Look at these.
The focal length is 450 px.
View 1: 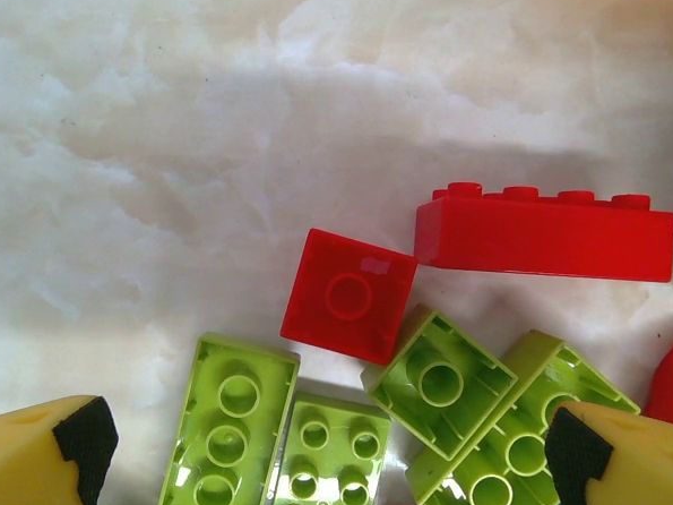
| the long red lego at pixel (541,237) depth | 119 mm. |
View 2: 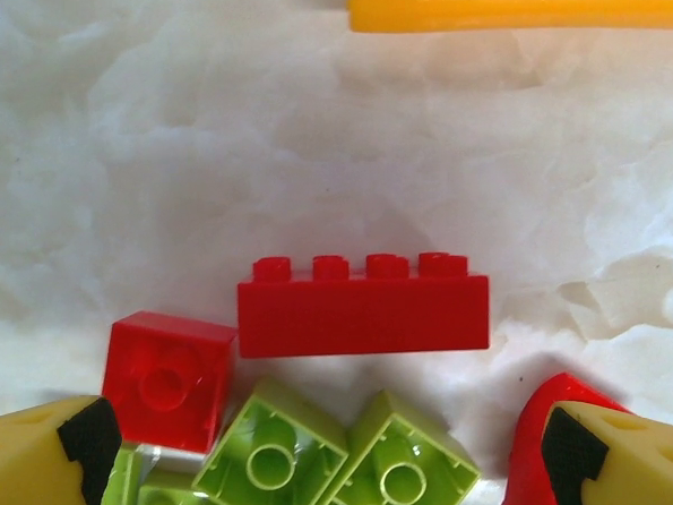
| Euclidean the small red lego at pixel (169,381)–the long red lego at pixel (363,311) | 57 mm. |
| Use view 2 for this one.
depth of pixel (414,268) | 143 mm. |
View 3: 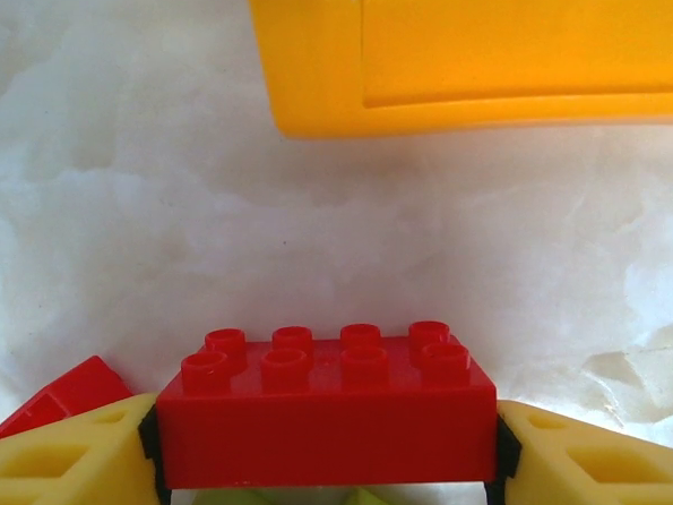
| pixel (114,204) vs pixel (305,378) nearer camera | Pixel (305,378). |
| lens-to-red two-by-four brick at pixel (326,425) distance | 81 mm. |
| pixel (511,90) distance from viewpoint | 72 mm. |
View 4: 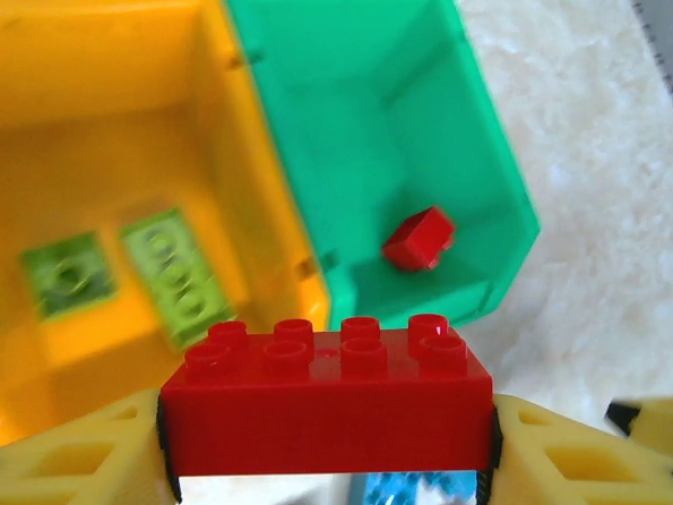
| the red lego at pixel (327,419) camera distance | 84 mm. |
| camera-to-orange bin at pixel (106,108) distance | 221 mm. |
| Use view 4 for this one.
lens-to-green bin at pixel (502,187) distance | 228 mm. |
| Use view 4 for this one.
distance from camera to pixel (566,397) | 314 mm. |
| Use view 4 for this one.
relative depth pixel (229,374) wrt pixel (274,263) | -99 mm. |
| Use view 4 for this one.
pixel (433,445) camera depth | 85 mm. |
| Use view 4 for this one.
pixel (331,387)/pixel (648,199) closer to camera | Pixel (331,387). |
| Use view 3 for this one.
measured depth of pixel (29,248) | 110 mm. |
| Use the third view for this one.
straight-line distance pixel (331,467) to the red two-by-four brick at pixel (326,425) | 9 mm. |
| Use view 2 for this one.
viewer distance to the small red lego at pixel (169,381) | 120 mm. |
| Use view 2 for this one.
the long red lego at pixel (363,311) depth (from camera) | 111 mm. |
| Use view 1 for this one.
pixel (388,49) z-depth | 148 mm. |
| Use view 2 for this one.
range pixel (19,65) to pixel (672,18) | 184 mm. |
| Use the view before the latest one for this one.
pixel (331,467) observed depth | 82 mm. |
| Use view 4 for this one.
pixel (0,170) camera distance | 200 mm. |
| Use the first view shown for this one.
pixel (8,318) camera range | 143 mm. |
